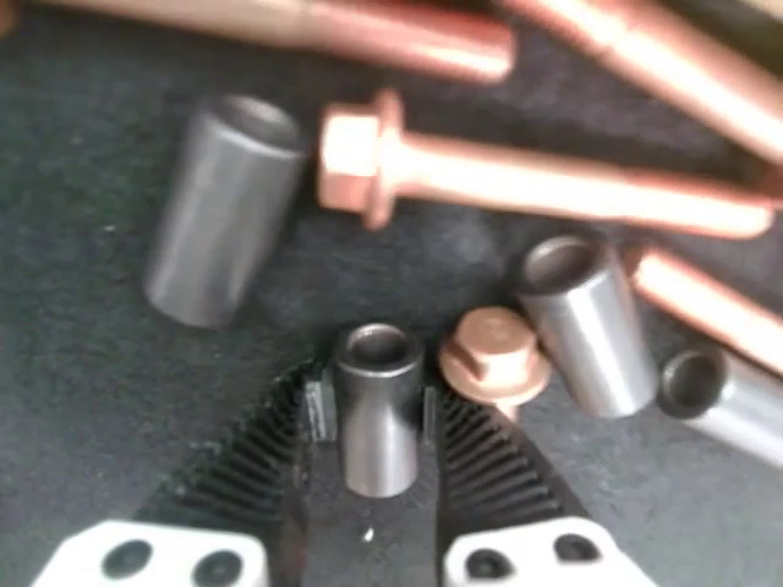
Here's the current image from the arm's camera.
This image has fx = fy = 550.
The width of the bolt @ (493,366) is 2.0 cm.
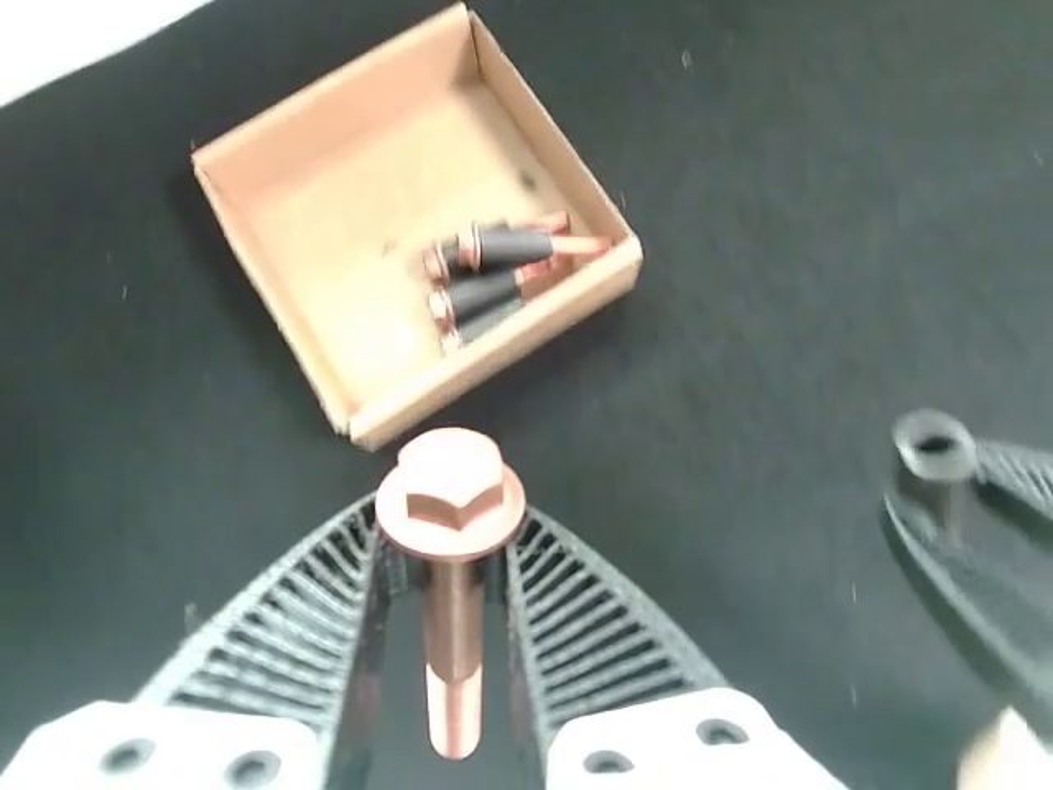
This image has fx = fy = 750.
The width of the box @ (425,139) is 16.0 cm.
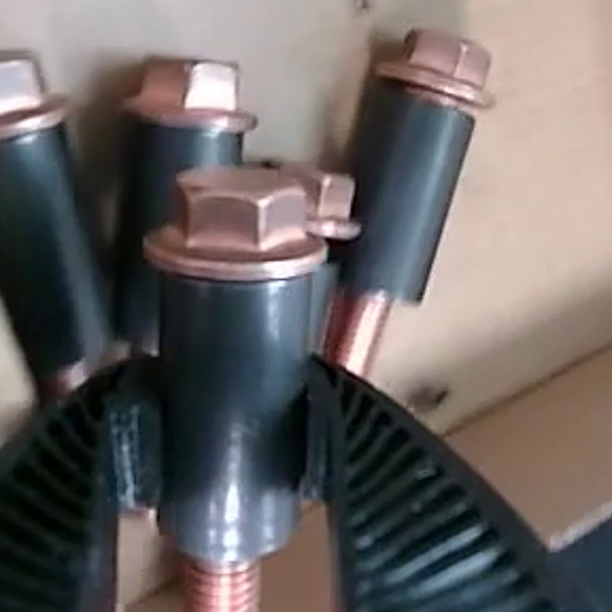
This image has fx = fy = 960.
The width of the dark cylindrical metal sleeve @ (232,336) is 1.8 cm.
